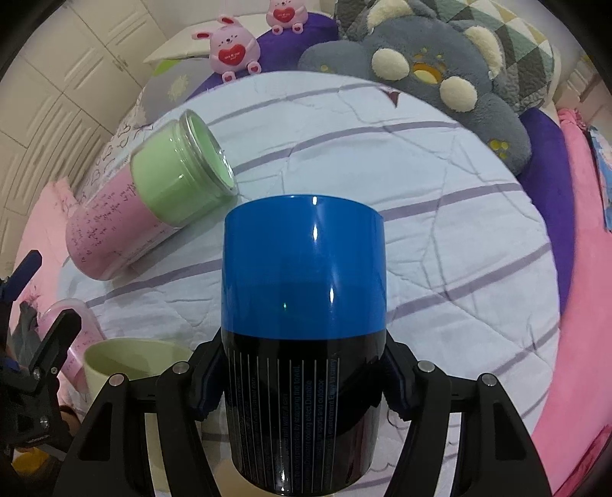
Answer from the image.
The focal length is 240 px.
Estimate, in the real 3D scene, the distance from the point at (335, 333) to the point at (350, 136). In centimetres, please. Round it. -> roughly 16 centimetres
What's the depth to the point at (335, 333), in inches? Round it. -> roughly 3 inches
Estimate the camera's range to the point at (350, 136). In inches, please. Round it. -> roughly 7 inches
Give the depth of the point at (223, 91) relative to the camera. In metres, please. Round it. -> roughly 0.20 metres
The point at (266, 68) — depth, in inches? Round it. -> roughly 15 inches
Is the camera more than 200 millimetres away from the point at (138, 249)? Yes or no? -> no
